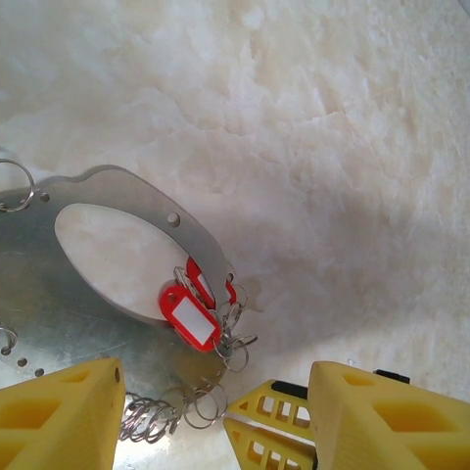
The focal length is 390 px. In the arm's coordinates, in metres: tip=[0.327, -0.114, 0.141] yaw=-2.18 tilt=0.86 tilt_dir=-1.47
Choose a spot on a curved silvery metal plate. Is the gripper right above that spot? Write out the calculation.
Curved silvery metal plate: at (62, 320)
Going straight down, the gripper lands at: (47, 317)
Gap right in the picture: about 0.008 m
Gap up in the picture: about -0.002 m
Picture right, in the arm's axes = (cos(yaw), sin(yaw)) = (cos(-2.18), sin(-2.18)) = (-0.572, -0.820)
Picture up, in the arm's axes = (-sin(yaw), cos(yaw)) = (0.820, -0.572)
Move = gap right * picture right + gap up * picture up = 0.008 * (-0.572, -0.820) + (-0.002) * (0.820, -0.572) = (-0.006, -0.005) m
New position = tip + move = (0.327, -0.114) + (-0.006, -0.005) = (0.321, -0.119) m
Distance to move = sqrt((-0.006)^2 + (-0.005)^2) = 0.008 m
Lined up (within 0.02 m)? 0.008 < 0.02, so yes
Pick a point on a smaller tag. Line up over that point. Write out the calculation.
Smaller tag: at (184, 312)
Going straight down, the gripper lands at: (47, 317)
Gap right in the picture: about 0.078 m
Gap up in the picture: about -0.003 m
Picture right, in the arm's axes = (cos(yaw), sin(yaw)) = (cos(-2.18), sin(-2.18)) = (-0.572, -0.820)
Picture up, in the arm's axes = (-sin(yaw), cos(yaw)) = (0.820, -0.572)
Move = gap right * picture right + gap up * picture up = 0.078 * (-0.572, -0.820) + (-0.003) * (0.820, -0.572) = (-0.047, -0.062) m
New position = tip + move = (0.327, -0.114) + (-0.047, -0.062) = (0.280, -0.176) m
Distance to move = sqrt((-0.047)^2 + (-0.062)^2) = 0.078 m
Lined up before the move (within 0.02 m)? 0.078 >= 0.02, so no
